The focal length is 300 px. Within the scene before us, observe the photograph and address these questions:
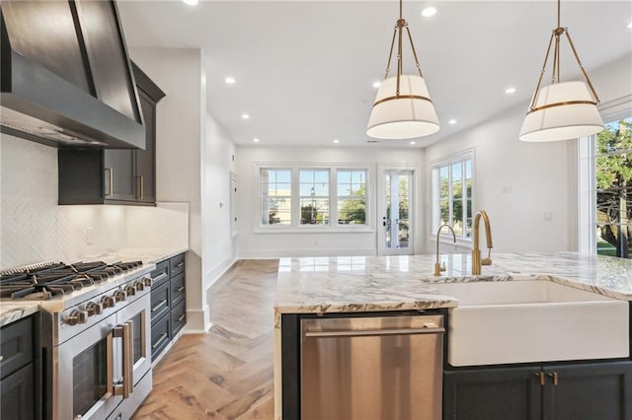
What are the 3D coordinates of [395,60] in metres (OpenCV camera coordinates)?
(0.87, -1.64, 3.35)

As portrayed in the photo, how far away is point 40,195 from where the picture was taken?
2008 millimetres

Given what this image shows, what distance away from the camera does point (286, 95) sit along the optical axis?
432 cm

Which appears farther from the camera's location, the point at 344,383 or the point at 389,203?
the point at 389,203

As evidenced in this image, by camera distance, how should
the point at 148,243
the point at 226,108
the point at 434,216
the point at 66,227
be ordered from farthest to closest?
the point at 434,216
the point at 226,108
the point at 148,243
the point at 66,227

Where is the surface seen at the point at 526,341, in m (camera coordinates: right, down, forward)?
(0.88, 0.55, 1.27)

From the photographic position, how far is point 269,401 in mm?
2025

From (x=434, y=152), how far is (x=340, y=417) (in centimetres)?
728

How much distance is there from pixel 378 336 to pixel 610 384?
1.05m

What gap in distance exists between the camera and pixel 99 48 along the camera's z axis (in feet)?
5.62

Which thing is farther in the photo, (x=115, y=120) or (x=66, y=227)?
(x=66, y=227)

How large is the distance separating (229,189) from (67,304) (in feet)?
17.4

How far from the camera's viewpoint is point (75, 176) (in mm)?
2176

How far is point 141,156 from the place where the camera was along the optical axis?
2795 millimetres

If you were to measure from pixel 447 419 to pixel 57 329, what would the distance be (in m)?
1.64

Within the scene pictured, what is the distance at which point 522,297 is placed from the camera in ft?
5.84

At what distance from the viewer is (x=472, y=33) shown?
2812 millimetres

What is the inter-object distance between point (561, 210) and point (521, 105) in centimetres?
170

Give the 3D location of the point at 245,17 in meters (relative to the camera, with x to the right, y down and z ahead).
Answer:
(-0.60, -1.63, 2.58)

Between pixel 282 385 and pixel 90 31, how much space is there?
6.67ft

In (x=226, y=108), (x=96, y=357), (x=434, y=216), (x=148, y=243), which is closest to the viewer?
(x=96, y=357)

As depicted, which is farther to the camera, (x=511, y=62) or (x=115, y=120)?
(x=511, y=62)

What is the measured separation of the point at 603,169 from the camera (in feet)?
12.2
